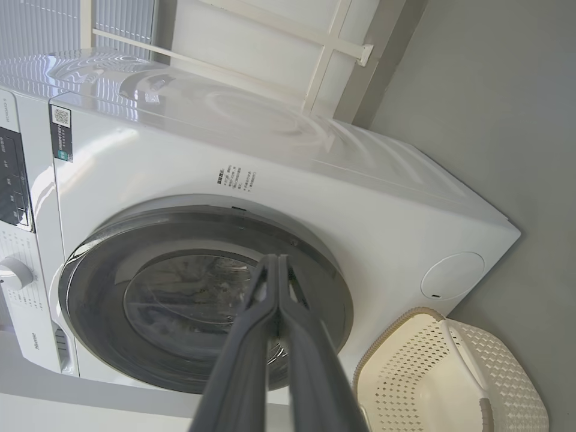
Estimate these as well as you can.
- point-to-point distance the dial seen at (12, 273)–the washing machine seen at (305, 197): 0.459 m
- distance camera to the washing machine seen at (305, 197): 0.384 m
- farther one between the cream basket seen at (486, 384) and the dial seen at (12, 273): the dial
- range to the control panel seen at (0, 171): 0.336 m
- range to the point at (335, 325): 0.450 m
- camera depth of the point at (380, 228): 0.420 m
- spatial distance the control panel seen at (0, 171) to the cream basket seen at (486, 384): 0.643 m
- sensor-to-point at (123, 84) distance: 0.404 m
